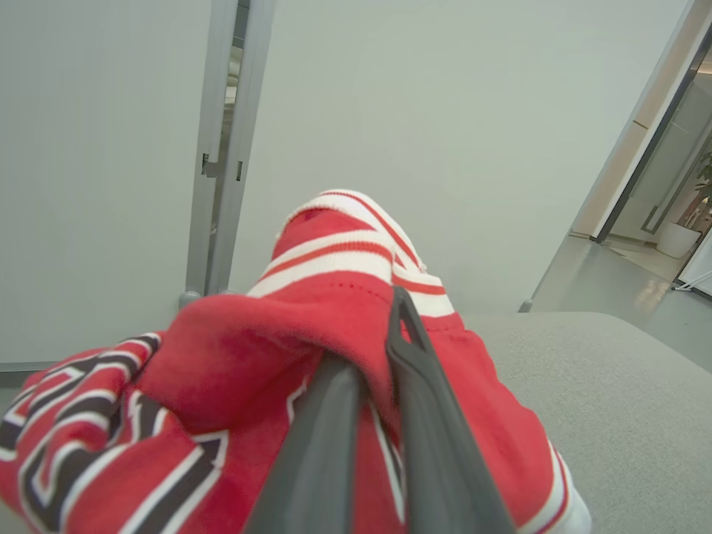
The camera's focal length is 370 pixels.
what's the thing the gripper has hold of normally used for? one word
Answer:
Wearing
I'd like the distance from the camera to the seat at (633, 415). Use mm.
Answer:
~496 millimeters
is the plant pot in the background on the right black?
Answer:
No, it's white.
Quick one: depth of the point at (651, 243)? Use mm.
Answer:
~3991 millimeters
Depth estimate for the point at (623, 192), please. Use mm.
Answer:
~3515 millimeters
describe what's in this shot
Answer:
A dark gripper is holding a red garment with white and black stripes over a grey padded surface, with pale panels behind it and a doorway with a potted plant off to the right.
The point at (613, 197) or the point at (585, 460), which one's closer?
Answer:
the point at (585, 460)
